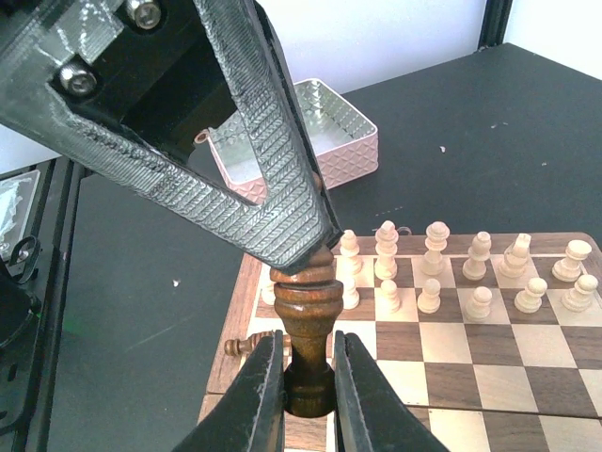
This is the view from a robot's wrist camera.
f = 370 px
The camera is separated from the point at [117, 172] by 82 millimetres.
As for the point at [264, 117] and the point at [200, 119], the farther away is the point at [200, 119].
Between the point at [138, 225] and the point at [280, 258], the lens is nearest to the point at [280, 258].
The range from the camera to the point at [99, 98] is 85 millimetres.
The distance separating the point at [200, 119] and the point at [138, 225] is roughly 346 millimetres.
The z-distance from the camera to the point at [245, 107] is 79 millimetres.
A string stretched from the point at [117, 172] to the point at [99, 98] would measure 19 millimetres.
